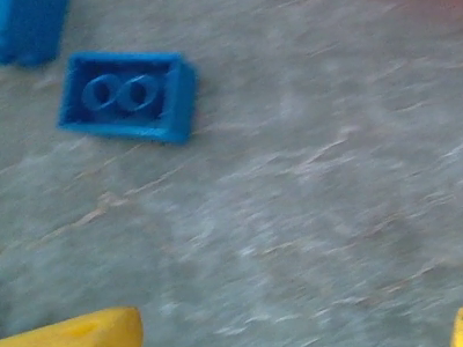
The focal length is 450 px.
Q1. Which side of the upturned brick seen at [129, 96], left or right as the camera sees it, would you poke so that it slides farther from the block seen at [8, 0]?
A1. left

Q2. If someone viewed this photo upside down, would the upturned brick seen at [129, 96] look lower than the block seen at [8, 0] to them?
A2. no

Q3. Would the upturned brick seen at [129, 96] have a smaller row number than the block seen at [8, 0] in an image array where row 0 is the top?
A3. no

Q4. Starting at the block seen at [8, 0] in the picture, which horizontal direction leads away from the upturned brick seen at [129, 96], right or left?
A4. left

